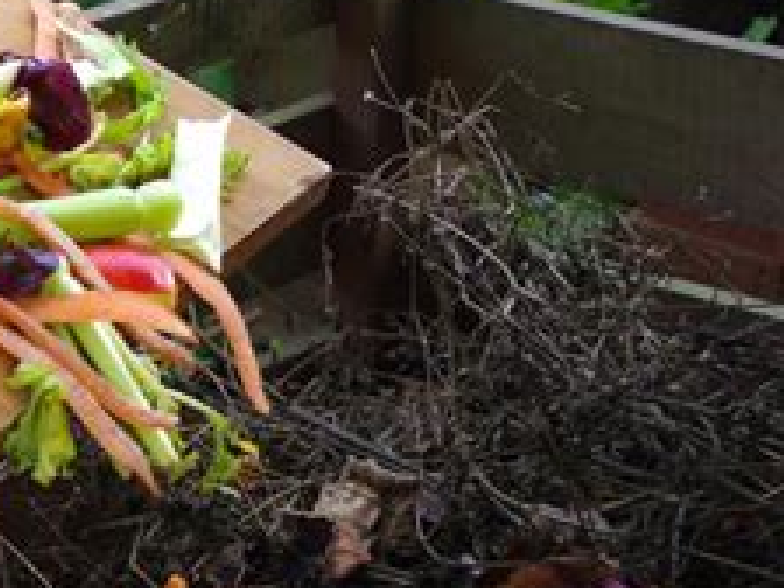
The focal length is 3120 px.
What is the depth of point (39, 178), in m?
3.01
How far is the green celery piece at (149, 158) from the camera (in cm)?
305.3
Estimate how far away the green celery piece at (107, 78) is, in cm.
319.0
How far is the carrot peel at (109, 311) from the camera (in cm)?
282.9
